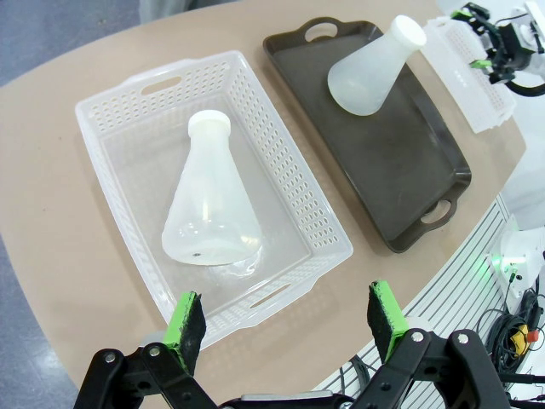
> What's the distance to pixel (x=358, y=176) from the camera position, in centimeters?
around 45.4 centimeters
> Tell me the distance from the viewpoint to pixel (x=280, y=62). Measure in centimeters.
around 46.0 centimeters
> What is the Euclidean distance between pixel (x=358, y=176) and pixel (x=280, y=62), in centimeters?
around 22.0 centimeters
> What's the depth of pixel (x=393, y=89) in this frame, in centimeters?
around 52.9 centimeters
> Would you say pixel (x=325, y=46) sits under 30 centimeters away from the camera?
no
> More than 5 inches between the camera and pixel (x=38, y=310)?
yes
